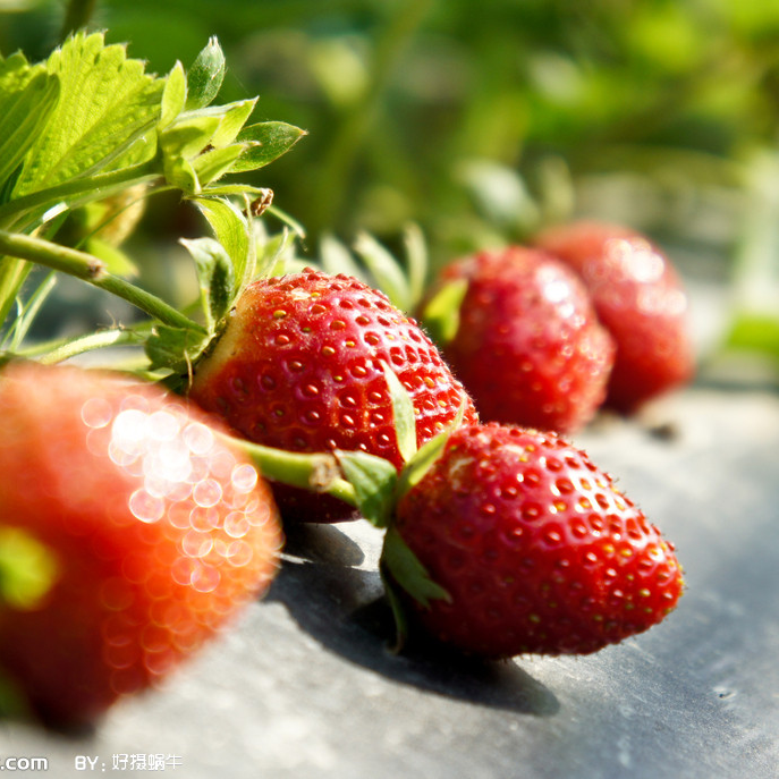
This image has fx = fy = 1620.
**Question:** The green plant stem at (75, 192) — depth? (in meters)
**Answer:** 0.203

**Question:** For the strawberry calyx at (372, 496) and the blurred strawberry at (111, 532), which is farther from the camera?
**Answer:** strawberry calyx

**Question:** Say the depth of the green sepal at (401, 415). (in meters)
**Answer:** 0.208

